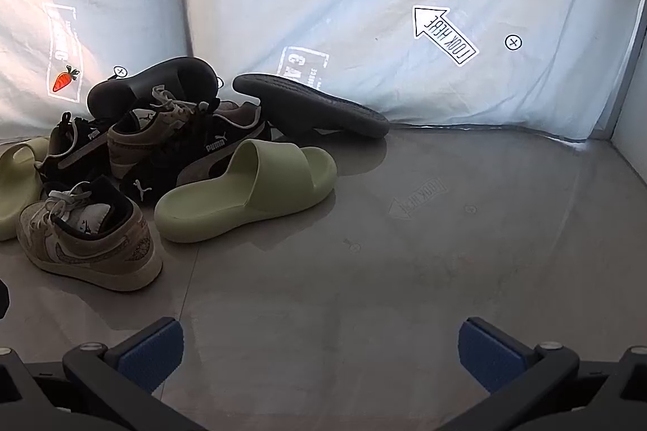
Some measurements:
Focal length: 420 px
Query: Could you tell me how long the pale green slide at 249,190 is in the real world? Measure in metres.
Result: ~0.253 metres
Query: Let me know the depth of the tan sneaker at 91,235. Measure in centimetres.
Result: ~40.7 centimetres
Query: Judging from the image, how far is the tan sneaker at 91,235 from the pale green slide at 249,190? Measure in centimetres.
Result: ~21.9 centimetres
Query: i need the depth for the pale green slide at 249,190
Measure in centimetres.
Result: ~55.5 centimetres
